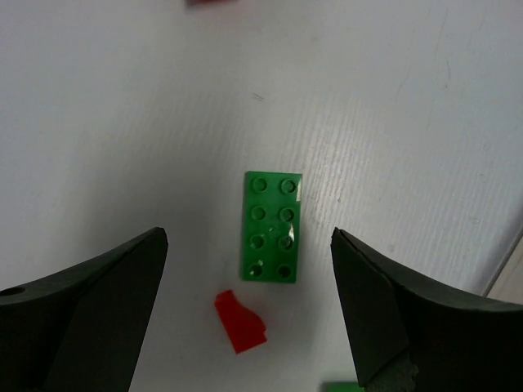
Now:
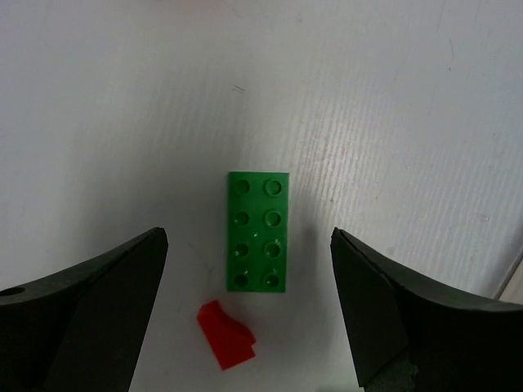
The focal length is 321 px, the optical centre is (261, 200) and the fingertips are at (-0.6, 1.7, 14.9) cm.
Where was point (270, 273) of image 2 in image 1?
[282, 264]
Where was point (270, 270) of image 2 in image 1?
[283, 262]
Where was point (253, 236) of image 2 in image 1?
[269, 230]
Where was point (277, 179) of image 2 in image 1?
[291, 179]
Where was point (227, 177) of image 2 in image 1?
[245, 176]
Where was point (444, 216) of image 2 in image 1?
[440, 218]
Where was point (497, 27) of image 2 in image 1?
[488, 51]
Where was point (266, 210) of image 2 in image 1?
[281, 206]
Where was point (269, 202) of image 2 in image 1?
[283, 199]
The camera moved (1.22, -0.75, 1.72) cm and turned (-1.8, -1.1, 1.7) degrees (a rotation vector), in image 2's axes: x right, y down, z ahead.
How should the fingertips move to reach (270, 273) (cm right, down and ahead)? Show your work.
Match in image 1: (282, 264)
Lens distortion: small
With the camera's turn undone = (282, 264) rotated by (1.8, 1.1, -1.7) degrees = (290, 253)
Shift in x = 290 - 270 = 20 px
Pixels from centre = 290 - 261 = 29 px
Depth = (focal length · move right - pixels from centre · move ahead) / shift = (321 · 1.22 - 29 · 1.72) / 20 = (391.62 - 49.88) / 20 = 341.74 / 20 = 17.1 cm
Right of the camera = (x - centre x) · depth / focal length = (270 - 261) · 17.1 / 321 = 0.5 cm
Down from the camera = (y - centre y) · depth / focal length = (273 - 200) · 17.1 / 321 = 3.9 cm
Offset = (right, down, depth) - fingertips = (0.5, 3.9, 17.1) - (-0.6, 1.7, 14.9) = (1.1, 2.2, 2.2) cm
Is that point where the fingertips would close? no
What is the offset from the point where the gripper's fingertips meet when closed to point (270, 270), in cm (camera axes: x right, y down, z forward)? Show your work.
Match in image 1: (283, 262)
Lens distortion: small
With the camera's turn undone = (283, 262) rotated by (1.8, 1.1, -1.7) degrees = (291, 251)
Shift in x = 291 - 270 = 21 px
Pixels from centre = 291 - 261 = 30 px
Depth = (focal length · move right - pixels from centre · move ahead) / shift = (321 · 1.22 - 30 · 1.72) / 21 = (391.62 - 51.6) / 21 = 340.02 / 21 = 16.2 cm
Right of the camera = (x - centre x) · depth / focal length = (270 - 261) · 16.2 / 321 = 0.5 cm
Down from the camera = (y - centre y) · depth / focal length = (270 - 200) · 16.2 / 321 = 3.5 cm
Offset = (right, down, depth) - fingertips = (0.5, 3.5, 16.2) - (-0.6, 1.7, 14.9) = (1.1, 1.8, 1.3) cm
Is that point where the fingertips would close? no
